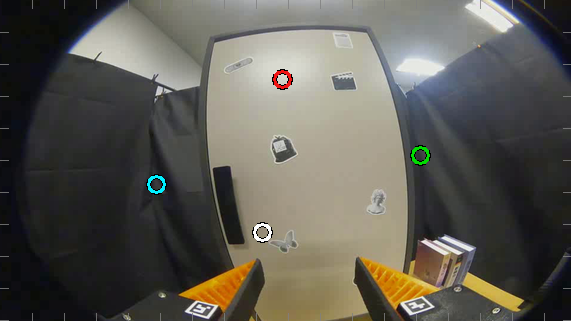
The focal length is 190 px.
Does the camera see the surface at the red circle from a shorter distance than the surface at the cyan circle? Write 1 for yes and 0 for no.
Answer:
1
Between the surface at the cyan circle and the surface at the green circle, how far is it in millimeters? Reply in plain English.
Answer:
The straight-line distance between the surface at the green circle and the surface at the cyan circle is 1636 mm.
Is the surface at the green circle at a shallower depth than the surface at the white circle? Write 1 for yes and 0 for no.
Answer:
0
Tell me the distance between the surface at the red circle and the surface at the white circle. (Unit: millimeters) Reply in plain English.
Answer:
Measured in 3D, the distance from the surface at the red circle to the surface at the white circle is 298 mm.
